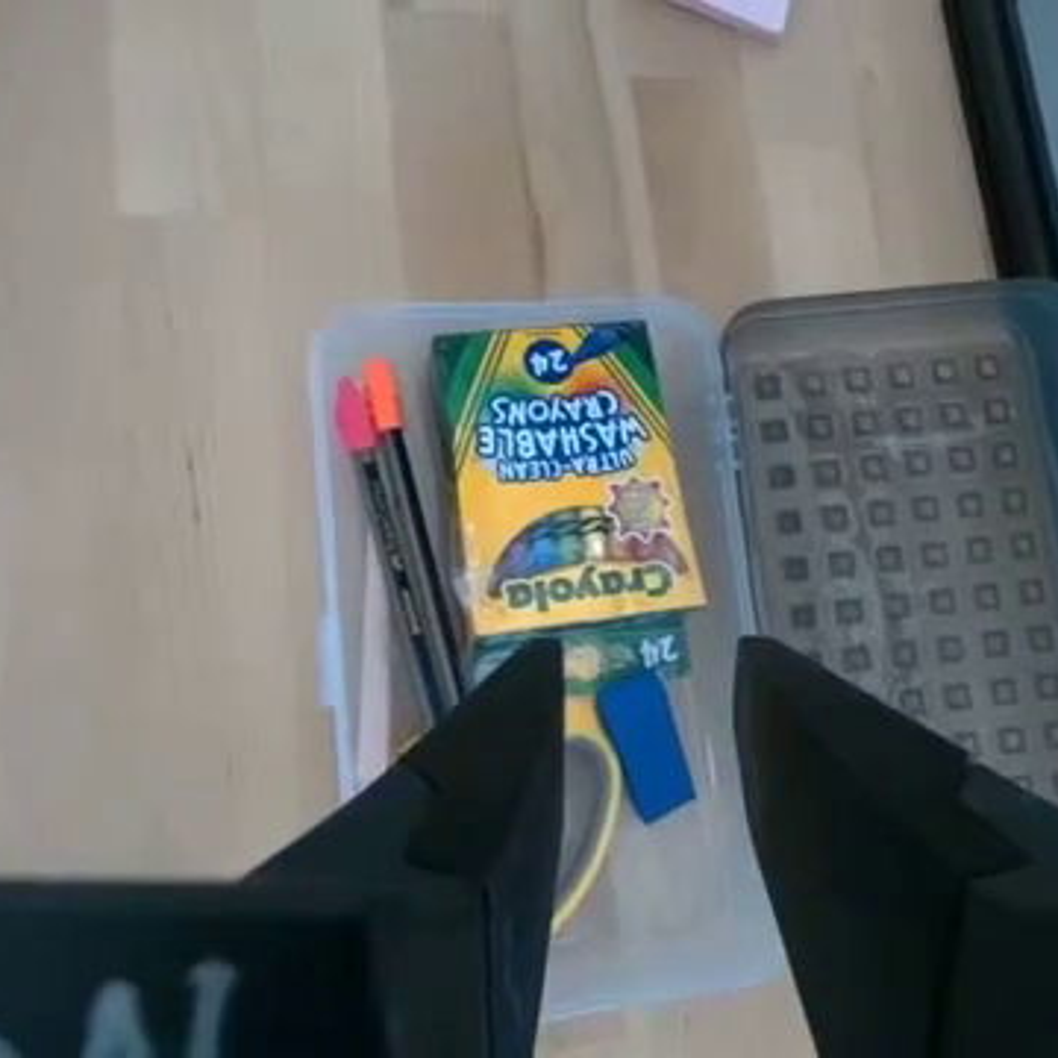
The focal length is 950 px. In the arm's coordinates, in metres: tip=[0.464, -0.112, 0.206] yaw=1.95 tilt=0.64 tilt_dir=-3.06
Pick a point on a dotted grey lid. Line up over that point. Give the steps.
Dotted grey lid: at (912, 577)
Where the gripper would land: (443, 734)
Error right in the image ≈ 0.168 m
Error up in the image ≈ 0.058 m
Image right, in the arm's axes = (cos(yaw), sin(yaw)) = (cos(1.95), sin(1.95)) = (-0.370, 0.929)
Image up, in the arm's axes = (-sin(yaw), cos(yaw)) = (-0.929, -0.370)
Move = error right * image right + error up * image up = 0.168 * (-0.370, 0.929) + 0.058 * (-0.929, -0.370) = (-0.116, 0.135) m
Target = tip + move = (0.464, -0.112) + (-0.116, 0.135) = (0.348, 0.023) m
Length of the move = sqrt((-0.116)^2 + 0.135^2) = 0.178 m
Lined up before the move (within 0.02 m)? 0.178 >= 0.02, so no
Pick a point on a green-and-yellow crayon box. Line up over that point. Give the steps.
Green-and-yellow crayon box: at (565, 468)
Where the gripper would land: (443, 734)
Error right in the image ≈ 0.031 m
Error up in the image ≈ 0.080 m
Image right, in the arm's axes = (cos(yaw), sin(yaw)) = (cos(1.95), sin(1.95)) = (-0.370, 0.929)
Image up, in the arm's axes = (-sin(yaw), cos(yaw)) = (-0.929, -0.370)
Move = error right * image right + error up * image up = 0.031 * (-0.370, 0.929) + 0.080 * (-0.929, -0.370) = (-0.086, -0.001) m
Target = tip + move = (0.464, -0.112) + (-0.086, -0.001) = (0.378, -0.113) m
Length of the move = sqrt((-0.086)^2 + (-0.001)^2) = 0.086 m
Lined up before the move (within 0.02 m)? 0.086 >= 0.02, so no
